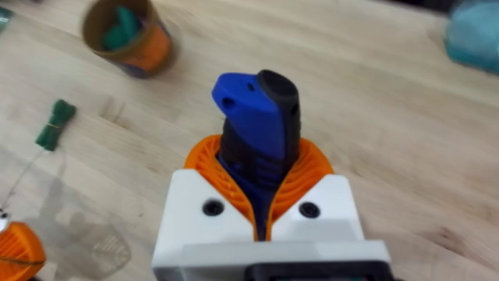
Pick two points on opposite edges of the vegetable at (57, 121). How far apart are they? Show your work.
Physical span ≈ 10.4 cm
Endpoints: (44, 148), (67, 102)
Span in the image = √((67 - 44)² + (148 - 102)²) = 51 px
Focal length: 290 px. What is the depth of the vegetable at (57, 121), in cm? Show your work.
Depth = focal length × physical span / span in the image = 290 × 10.4 / 51 = 59.1 cm
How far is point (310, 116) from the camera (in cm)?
50.7
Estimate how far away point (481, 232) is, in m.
0.395
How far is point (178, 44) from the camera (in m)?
0.627
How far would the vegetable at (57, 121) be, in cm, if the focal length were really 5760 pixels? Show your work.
Depth = focal length × physical span / span in the image = 5760 × 10.4 / 51 = 1174.6 cm
